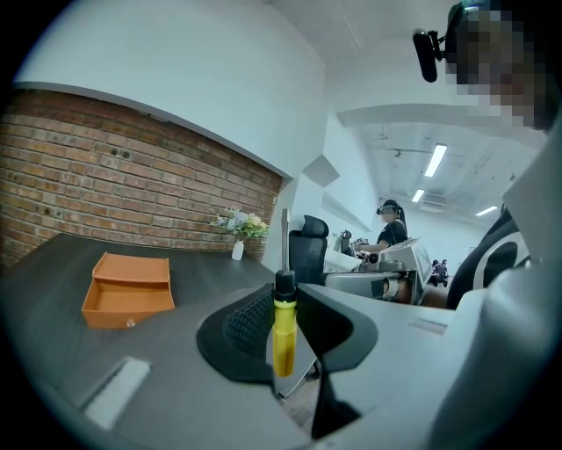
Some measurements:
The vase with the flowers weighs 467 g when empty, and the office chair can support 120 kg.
- Give an estimate of the distance between point (x=196, y=131) and the screwdriver located at (x=283, y=342). Answer in cm. Number only.
= 86
- Measure the straight-line distance from point (x=226, y=171) to point (x=235, y=114). Answer in cm. Number only.
= 34
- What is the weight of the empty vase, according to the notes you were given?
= The empty vase weighs 467 g.
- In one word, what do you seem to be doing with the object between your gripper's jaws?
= Holding
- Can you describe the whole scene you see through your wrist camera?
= A gripper is holding a tool with a yellow and black handle, pointing upward, near a dark table with an open orange box and a vase of flowers. A brick wall runs behind the table, with white wall above it. On the right is a bright room with a black office chair, some equipment and people in the background.
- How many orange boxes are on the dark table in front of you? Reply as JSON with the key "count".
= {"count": 1}
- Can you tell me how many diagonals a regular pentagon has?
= A regular pentagon has five diagonals.
